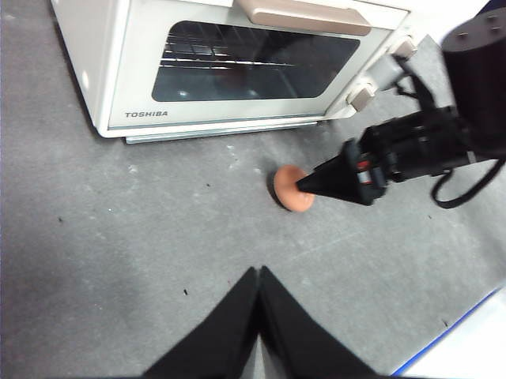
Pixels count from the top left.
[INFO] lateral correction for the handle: 17 millimeters right
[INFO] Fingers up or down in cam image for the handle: Up
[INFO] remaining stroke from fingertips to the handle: 191 millimeters
